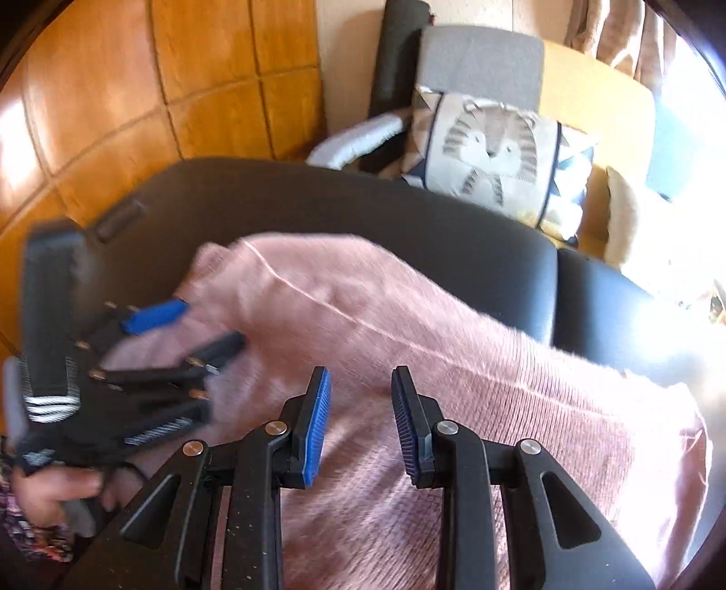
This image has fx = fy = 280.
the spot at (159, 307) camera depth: 18.2 centimeters
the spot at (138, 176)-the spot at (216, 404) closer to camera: the spot at (216, 404)
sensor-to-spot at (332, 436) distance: 12.7 centimeters
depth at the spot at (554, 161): 48.2 centimeters
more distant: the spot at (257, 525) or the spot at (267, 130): the spot at (267, 130)
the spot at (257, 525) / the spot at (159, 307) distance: 20.2 centimeters
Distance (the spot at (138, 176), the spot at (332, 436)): 85.1 centimeters
